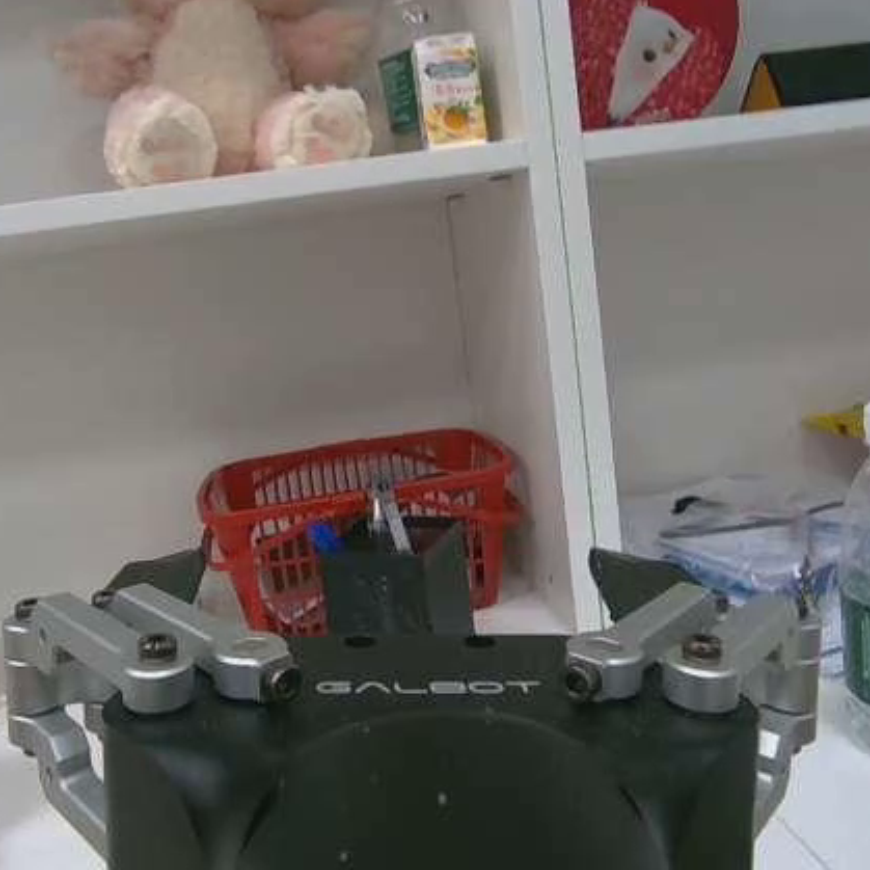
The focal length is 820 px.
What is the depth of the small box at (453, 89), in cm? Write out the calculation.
Real size ≈ 4.1 cm
Edges: (421, 93), (481, 86)
Size in pixels = √((481 - 421)² + (93 - 86)²) = 60 px
Distance = focal length · real size / size in pixels = 820 · 4.1 / 60 = 56.0 cm
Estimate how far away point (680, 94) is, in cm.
69.1
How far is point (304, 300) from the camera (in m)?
0.753
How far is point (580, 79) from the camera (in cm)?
68.0
